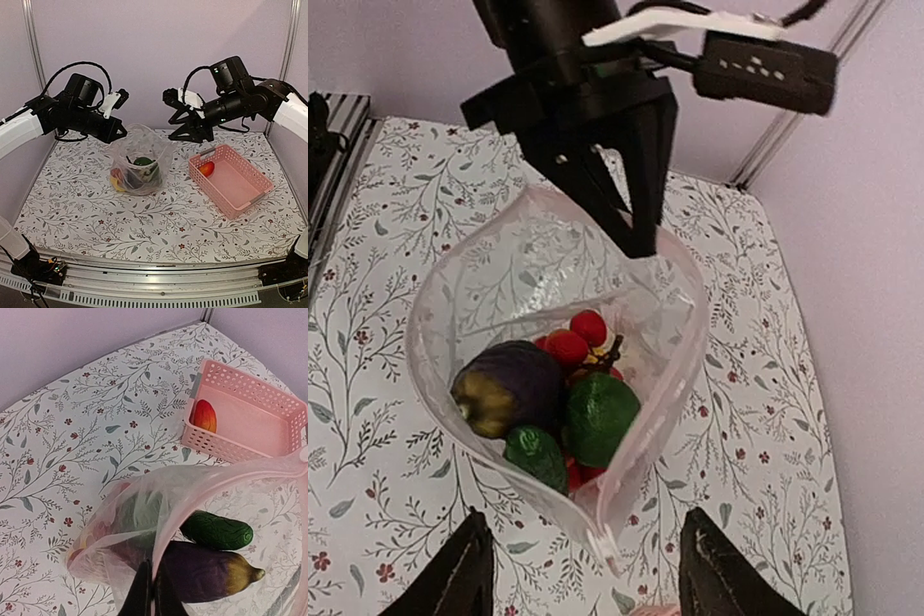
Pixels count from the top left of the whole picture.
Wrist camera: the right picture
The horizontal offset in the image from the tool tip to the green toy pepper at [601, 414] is 0.6 inches to the right.
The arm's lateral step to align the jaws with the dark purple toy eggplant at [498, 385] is 1.9 inches to the left.
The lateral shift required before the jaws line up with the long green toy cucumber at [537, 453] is 1.0 inches to the left.
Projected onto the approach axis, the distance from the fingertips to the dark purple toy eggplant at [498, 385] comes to 5.5 inches.
